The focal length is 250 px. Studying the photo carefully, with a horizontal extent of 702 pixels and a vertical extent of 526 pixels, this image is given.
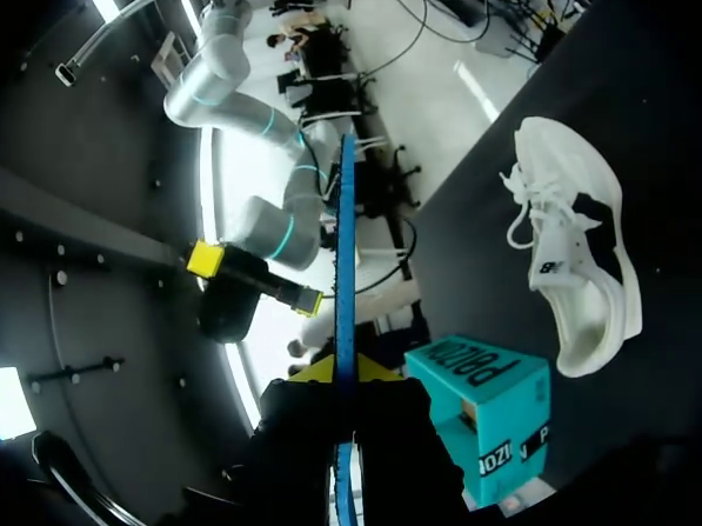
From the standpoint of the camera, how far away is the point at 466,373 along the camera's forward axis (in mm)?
389

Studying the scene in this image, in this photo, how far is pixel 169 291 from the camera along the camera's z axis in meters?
2.62

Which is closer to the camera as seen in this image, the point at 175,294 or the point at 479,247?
the point at 479,247

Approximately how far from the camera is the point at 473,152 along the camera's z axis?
38.8 cm

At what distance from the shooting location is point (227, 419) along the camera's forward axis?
2.65m

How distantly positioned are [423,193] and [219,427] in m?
3.88

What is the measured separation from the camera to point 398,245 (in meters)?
3.32

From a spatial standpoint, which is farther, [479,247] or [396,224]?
[396,224]

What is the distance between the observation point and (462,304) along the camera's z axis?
584 millimetres

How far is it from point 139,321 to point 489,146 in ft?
10.88

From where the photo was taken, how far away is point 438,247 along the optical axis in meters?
0.67

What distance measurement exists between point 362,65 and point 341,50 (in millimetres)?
1011

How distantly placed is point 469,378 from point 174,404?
10.826 feet

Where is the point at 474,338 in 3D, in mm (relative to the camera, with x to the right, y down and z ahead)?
(310, 188, 548)

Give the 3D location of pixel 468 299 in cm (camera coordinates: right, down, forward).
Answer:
(28.5, 8.8, 55.0)

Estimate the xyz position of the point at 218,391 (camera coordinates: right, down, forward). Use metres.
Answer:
(-1.807, 1.754, 2.710)

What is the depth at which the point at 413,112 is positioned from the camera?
194.9 centimetres

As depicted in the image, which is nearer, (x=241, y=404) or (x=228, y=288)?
(x=228, y=288)

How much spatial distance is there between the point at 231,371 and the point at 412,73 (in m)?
3.67

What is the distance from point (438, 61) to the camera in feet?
4.21

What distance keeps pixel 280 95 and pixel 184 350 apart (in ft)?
13.93

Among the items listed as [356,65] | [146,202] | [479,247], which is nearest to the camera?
[479,247]

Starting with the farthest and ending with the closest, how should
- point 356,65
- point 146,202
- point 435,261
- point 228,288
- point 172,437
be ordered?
point 356,65 > point 146,202 > point 172,437 > point 435,261 > point 228,288
